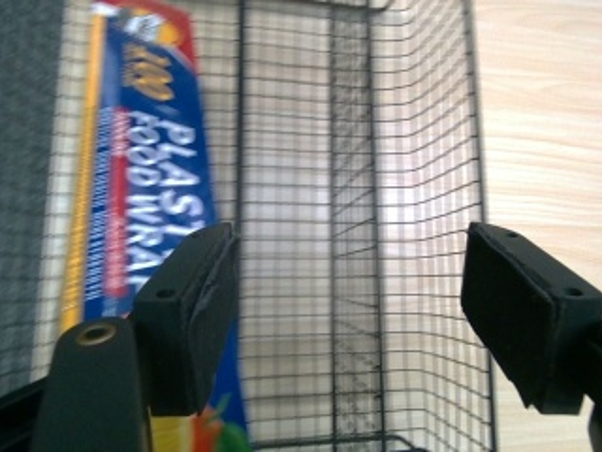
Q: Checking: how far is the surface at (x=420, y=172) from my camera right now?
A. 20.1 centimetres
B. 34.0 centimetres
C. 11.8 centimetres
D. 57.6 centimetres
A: B.
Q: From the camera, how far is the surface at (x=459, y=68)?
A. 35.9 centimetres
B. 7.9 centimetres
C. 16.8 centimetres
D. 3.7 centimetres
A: A.
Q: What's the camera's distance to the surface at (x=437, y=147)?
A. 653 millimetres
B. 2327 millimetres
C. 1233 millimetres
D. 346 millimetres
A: D.
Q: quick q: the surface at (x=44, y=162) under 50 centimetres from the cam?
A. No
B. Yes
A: B.
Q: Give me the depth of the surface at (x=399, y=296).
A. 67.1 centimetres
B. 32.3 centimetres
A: B.
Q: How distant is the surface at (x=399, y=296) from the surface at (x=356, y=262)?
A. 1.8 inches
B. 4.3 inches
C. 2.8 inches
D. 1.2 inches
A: A.
